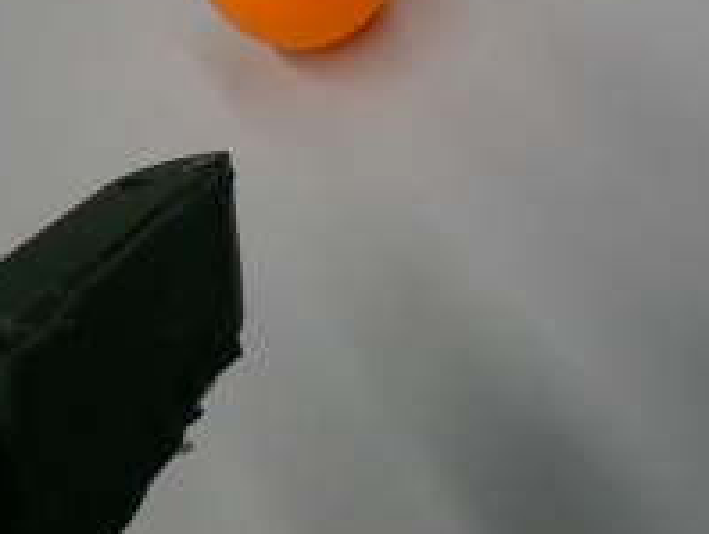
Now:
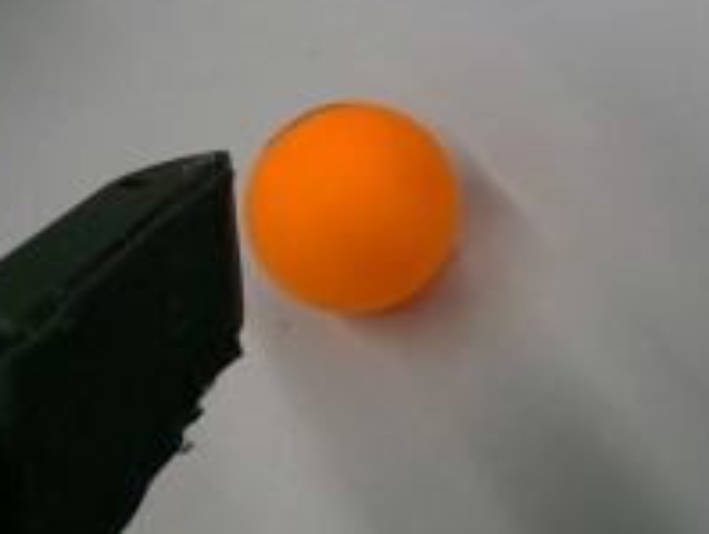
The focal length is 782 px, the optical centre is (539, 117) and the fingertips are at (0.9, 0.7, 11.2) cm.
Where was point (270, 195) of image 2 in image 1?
out of view
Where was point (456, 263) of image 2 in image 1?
[395, 17]
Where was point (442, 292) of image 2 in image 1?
[382, 42]
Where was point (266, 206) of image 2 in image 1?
out of view
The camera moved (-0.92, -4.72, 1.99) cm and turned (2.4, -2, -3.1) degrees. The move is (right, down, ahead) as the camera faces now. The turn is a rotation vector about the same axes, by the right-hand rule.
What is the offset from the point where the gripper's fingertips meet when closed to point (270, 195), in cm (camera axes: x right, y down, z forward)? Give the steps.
Same point in image 1: out of view, so can't triangulate
Depth by eye: about 13.6 cm
Right of the camera = (x - centre x) * depth / focal length = (270 - 539) * 13.6 / 782 = -4.7 cm
Down from the camera = (y - centre y) * depth / focal length = (195 - 117) * 13.6 / 782 = 1.4 cm
Offset = (right, down, depth) - fingertips = (-4.7, 1.4, 13.6) - (0.9, 0.7, 11.2) = (-5.6, 0.7, 2.4) cm
Between the fingers? no
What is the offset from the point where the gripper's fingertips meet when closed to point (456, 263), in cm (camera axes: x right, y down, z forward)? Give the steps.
Same point in image 1: (395, 17)
Lens distortion: small
Corrected for the turn = (395, 17) rotated by (-2.4, 2, 3.1) degrees = (428, 44)
Parallax in y = 44 - 263 = -219 px
Pixels from centre = 44 - 117 = -73 px
Depth = (focal length * move down - pixels from centre * move ahead) / parallax = (782 * (-4.72) - (-73) * 1.99) / (-219) = (-3691.04 - (-145.27)) / (-219) = -3545.77 / (-219) = 16.2 cm
Right of the camera = (x - centre x) * depth / focal length = (456 - 539) * 16.2 / 782 = -1.7 cm
Down from the camera = (y - centre y) * depth / focal length = (263 - 117) * 16.2 / 782 = 3.0 cm
Offset = (right, down, depth) - fingertips = (-1.7, 3.0, 16.2) - (0.9, 0.7, 11.2) = (-2.6, 2.3, 5.0) cm
Between the fingers? no
